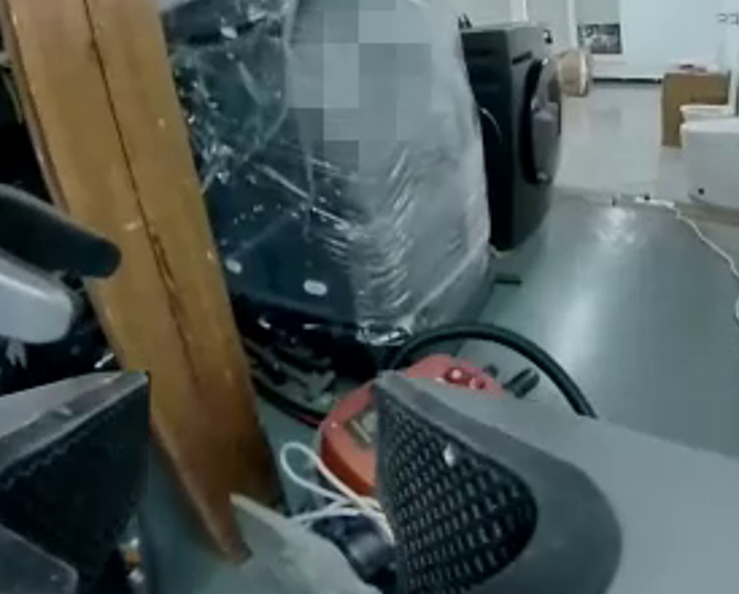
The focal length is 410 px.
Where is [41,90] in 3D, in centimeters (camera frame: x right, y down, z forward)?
(-28.8, -17.3, 25.1)

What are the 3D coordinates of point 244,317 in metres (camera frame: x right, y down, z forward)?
(-0.326, 0.062, 1.068)

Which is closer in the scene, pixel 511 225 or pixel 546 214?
pixel 511 225

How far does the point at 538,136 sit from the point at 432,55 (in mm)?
914

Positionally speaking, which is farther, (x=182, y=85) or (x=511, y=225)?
(x=511, y=225)

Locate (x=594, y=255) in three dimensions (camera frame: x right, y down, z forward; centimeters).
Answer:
(91.2, -13.0, 165.1)

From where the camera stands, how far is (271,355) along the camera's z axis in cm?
110.4

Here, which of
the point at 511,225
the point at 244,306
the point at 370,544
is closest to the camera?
the point at 370,544

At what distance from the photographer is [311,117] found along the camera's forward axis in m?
0.64

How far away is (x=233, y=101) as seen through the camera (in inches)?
25.72

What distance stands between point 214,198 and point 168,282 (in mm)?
449

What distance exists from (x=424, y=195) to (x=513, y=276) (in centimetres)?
82.6

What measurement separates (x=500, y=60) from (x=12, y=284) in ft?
4.88

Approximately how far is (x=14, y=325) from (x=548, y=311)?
57.17 inches

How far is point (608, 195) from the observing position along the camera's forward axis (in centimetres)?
214.0

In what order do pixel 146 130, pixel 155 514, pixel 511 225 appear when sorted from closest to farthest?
1. pixel 146 130
2. pixel 155 514
3. pixel 511 225

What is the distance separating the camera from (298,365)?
3.547 feet

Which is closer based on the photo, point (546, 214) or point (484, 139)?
point (484, 139)

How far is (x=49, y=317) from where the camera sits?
0.436 feet

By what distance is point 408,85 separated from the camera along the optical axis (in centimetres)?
69.2

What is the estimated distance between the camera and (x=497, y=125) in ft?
4.58

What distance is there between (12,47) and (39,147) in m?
0.10

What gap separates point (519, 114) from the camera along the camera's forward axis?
1.38m
